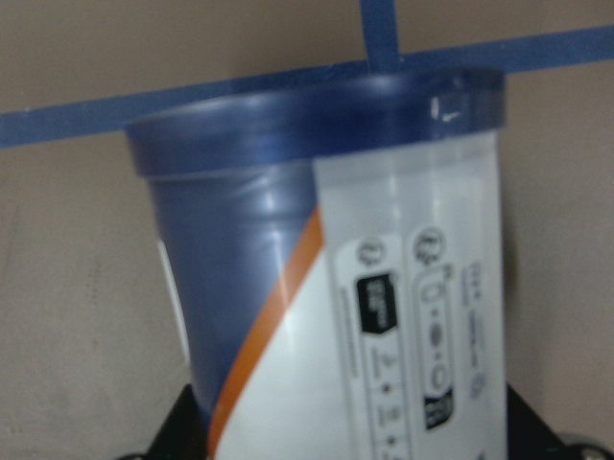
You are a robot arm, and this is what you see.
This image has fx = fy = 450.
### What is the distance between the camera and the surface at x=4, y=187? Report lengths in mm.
~138 mm

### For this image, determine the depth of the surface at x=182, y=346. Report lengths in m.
~0.151 m

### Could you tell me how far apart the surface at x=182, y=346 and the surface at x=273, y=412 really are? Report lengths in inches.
~3.3 in

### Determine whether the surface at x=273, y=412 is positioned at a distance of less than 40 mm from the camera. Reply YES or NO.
NO

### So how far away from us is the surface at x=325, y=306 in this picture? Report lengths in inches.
~2.7 in

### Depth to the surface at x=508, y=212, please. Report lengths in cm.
~14.3 cm

